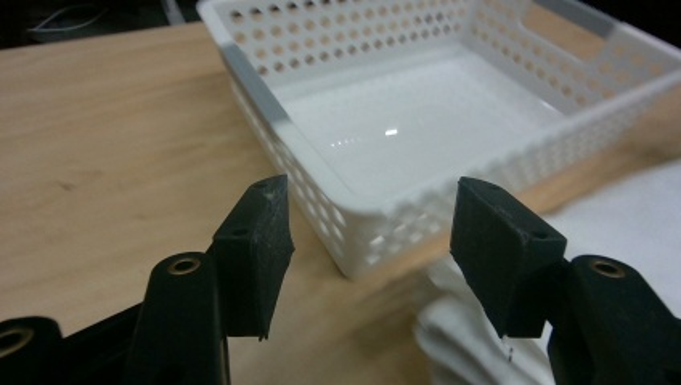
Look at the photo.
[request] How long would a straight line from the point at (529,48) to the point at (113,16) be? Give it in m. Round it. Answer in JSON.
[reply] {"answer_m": 1.87}
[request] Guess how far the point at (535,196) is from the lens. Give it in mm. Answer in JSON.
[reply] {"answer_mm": 258}
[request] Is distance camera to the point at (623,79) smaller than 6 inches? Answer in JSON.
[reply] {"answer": false}
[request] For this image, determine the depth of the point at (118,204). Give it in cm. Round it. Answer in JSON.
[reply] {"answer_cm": 23}
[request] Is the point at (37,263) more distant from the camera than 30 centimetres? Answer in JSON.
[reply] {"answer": false}
